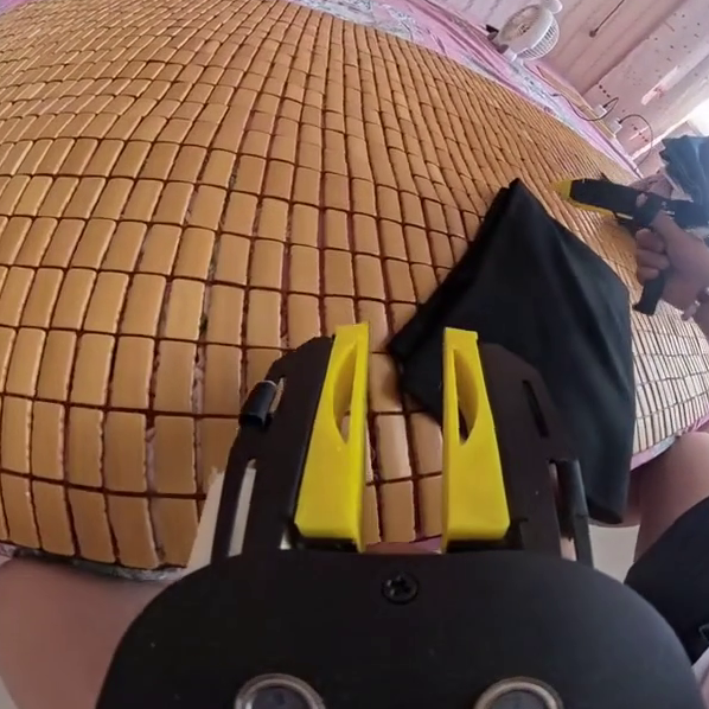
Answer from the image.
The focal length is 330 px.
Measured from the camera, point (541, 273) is 0.292 m away.
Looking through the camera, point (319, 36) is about 0.384 m away.
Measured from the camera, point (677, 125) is 0.897 m away.
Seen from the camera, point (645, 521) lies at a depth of 0.321 m.
